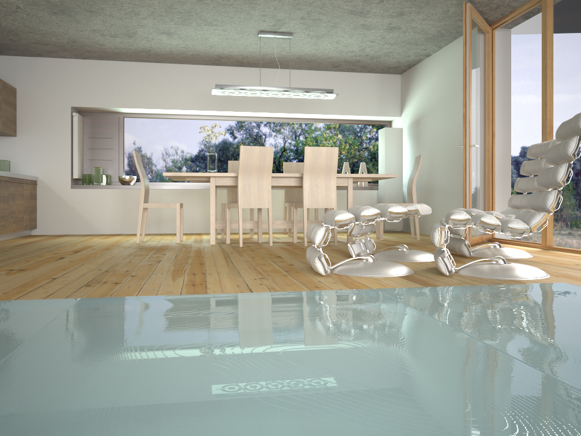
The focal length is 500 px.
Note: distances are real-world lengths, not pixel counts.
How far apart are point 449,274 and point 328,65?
16.4 ft

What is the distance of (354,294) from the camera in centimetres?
243

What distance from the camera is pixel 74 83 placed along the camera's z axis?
702 centimetres

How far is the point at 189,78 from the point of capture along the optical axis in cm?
730

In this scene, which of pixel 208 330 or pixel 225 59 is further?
pixel 225 59

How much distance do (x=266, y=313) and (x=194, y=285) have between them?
805 mm

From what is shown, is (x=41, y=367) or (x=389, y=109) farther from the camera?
(x=389, y=109)

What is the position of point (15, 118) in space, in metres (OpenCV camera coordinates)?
(-3.74, -1.15, 6.83)

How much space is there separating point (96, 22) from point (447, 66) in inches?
167

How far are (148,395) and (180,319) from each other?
2.47 feet

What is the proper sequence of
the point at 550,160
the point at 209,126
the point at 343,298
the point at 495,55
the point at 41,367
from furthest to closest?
the point at 209,126 → the point at 495,55 → the point at 550,160 → the point at 343,298 → the point at 41,367

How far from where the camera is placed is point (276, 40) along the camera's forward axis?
20.3ft

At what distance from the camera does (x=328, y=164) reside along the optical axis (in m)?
5.19

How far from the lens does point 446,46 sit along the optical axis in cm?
642

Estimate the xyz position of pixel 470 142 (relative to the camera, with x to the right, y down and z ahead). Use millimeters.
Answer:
(1780, -599, 4969)

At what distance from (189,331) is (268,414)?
740mm

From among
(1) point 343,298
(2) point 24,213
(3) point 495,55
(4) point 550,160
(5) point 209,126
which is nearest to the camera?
(1) point 343,298

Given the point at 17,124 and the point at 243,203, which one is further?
the point at 17,124

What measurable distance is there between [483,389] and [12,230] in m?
6.15

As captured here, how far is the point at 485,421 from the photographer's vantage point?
1023 mm

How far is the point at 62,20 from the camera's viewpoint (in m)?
5.54

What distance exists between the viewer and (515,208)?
444 centimetres

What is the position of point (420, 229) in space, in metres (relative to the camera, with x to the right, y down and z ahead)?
(1.85, 0.38, 7.20)
